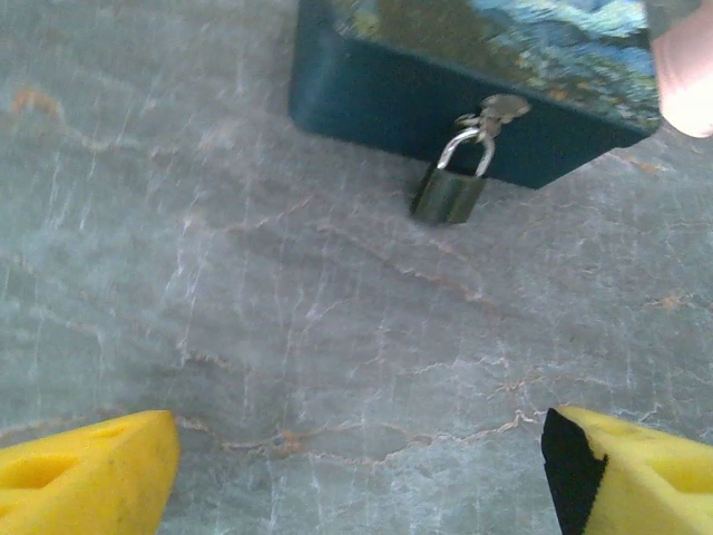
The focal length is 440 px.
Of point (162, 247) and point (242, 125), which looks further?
point (242, 125)

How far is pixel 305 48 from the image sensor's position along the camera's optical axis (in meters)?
0.198

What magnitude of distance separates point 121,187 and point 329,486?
158 millimetres

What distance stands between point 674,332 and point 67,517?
1.123 feet

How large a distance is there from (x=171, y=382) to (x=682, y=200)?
36.8 centimetres

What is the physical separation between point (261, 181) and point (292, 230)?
0.028m

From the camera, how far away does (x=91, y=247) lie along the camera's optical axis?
0.586 ft

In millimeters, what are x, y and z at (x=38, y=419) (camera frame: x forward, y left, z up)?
(159, 115, -55)

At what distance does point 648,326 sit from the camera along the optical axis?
282mm

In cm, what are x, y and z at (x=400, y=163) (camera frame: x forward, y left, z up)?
(24.2, -2.7, 5.8)

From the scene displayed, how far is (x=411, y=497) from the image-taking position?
20.1cm

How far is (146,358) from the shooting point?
17.6 cm

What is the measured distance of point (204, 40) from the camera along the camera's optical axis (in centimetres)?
21.8

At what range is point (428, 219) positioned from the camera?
0.779 ft

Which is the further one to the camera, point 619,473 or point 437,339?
point 437,339

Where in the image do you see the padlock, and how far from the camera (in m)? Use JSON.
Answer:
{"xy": [449, 192], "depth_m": 0.221}

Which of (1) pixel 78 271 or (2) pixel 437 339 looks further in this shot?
(2) pixel 437 339

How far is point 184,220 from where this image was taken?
19.4 cm
